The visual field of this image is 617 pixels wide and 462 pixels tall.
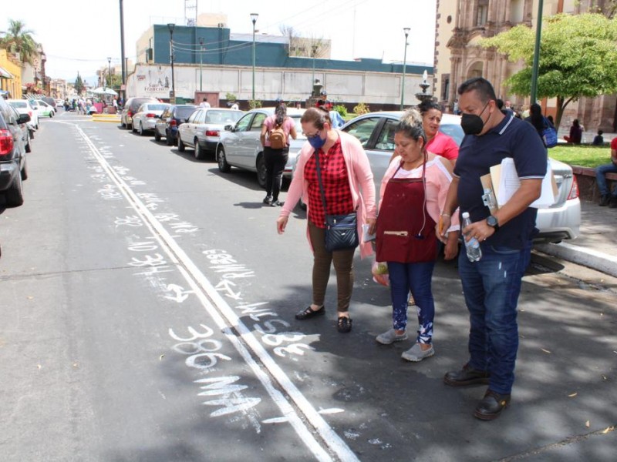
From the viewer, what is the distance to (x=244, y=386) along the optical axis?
414cm

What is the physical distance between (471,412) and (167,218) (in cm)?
656

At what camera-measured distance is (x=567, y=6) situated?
3641cm

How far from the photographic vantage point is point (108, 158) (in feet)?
57.8

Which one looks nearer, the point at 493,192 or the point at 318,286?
the point at 493,192

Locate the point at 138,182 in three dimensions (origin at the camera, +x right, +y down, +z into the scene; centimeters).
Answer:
(-358, -103, 1310)

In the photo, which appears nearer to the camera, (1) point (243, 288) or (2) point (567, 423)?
(2) point (567, 423)

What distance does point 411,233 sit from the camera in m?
4.39

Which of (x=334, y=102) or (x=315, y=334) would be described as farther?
(x=334, y=102)

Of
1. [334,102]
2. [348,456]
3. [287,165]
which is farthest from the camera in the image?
[334,102]

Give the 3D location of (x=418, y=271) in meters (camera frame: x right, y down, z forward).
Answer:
(0.79, 0.29, 4.48)

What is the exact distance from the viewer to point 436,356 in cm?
469

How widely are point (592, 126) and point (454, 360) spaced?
33.6 m

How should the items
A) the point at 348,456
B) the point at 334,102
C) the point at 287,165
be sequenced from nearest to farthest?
the point at 348,456 → the point at 287,165 → the point at 334,102

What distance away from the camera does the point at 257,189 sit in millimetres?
12641

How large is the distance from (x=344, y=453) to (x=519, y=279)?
4.67 feet

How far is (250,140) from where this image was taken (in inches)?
522

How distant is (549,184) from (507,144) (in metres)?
0.37

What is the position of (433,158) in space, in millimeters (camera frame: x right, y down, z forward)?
(904, -526, 4484)

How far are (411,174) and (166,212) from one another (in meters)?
6.27

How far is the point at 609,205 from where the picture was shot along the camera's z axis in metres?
10.5

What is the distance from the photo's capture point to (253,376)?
4.30 meters

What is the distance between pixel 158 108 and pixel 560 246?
2405cm
